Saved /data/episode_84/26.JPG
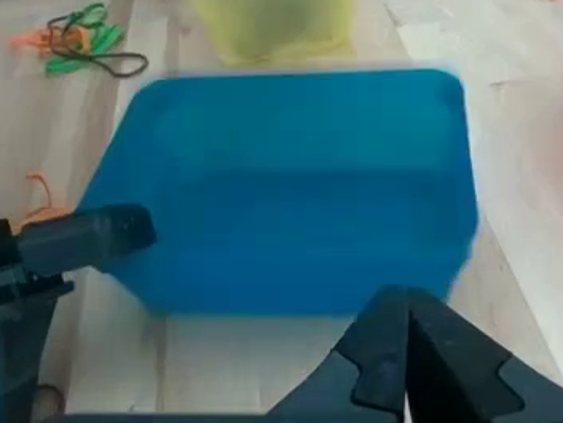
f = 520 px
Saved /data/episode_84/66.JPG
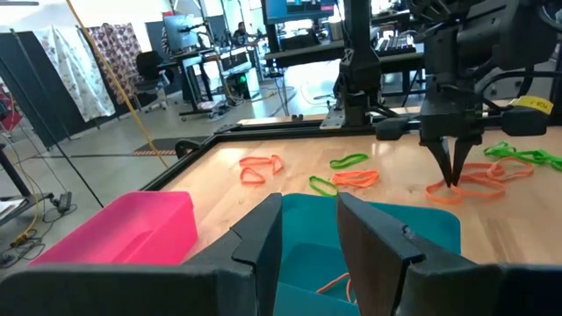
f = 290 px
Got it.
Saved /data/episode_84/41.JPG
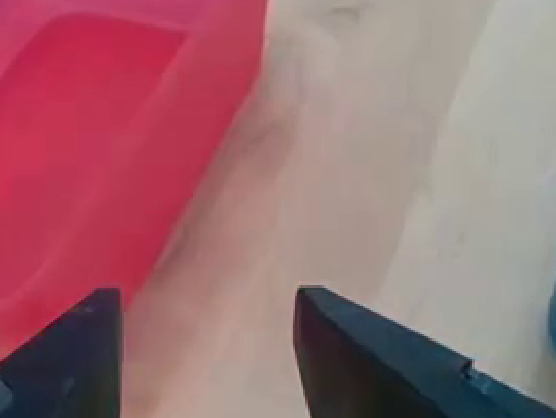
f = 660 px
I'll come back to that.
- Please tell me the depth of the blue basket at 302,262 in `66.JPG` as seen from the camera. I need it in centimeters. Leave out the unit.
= 32.6
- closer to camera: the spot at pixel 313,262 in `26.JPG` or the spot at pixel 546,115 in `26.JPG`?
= spot at pixel 313,262 in `26.JPG`
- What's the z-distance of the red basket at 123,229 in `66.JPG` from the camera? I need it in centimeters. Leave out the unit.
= 41.8
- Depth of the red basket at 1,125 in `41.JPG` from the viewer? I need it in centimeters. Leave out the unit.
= 26.1
